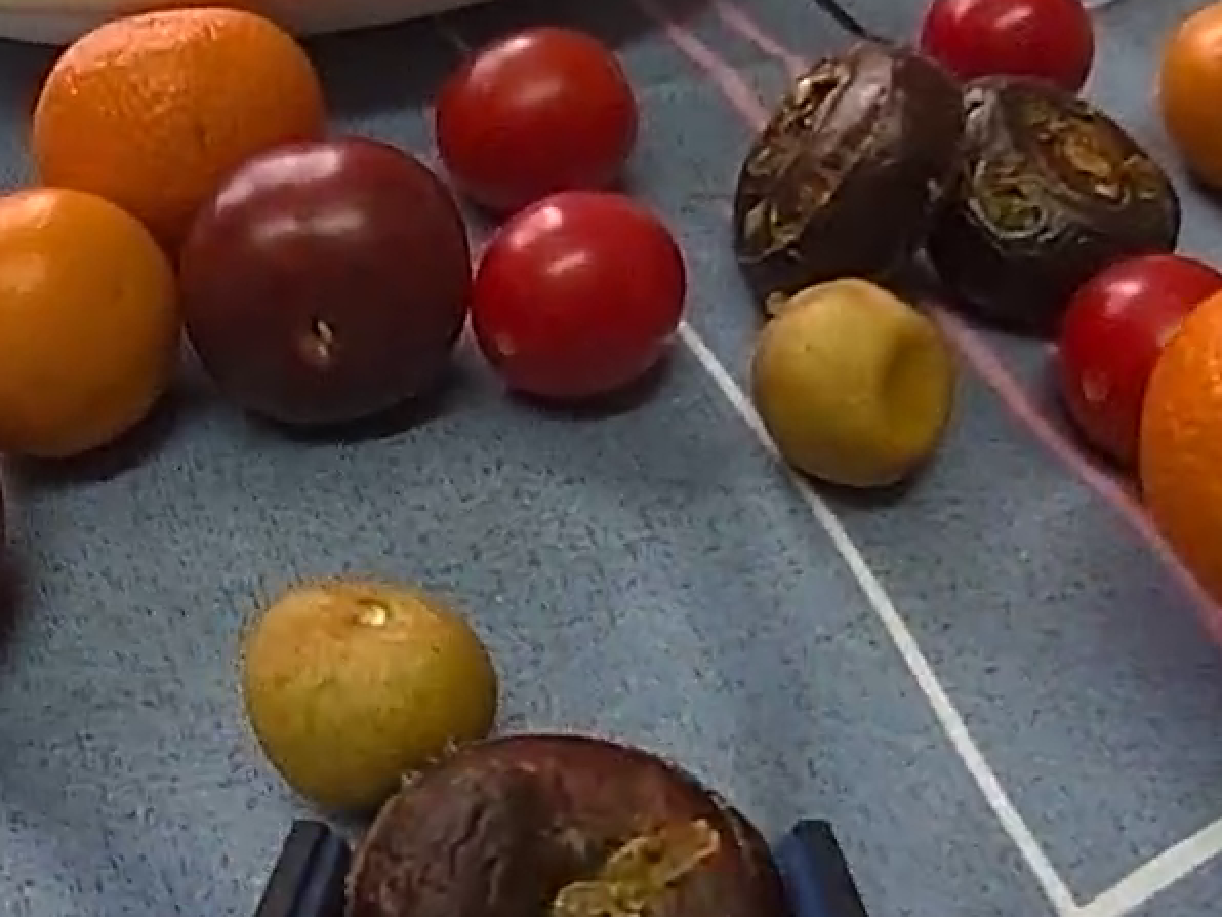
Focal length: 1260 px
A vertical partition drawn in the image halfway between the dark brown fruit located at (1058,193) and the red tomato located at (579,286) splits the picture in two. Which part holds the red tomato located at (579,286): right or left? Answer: Left.
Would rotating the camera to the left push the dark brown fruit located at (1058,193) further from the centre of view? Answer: Yes.
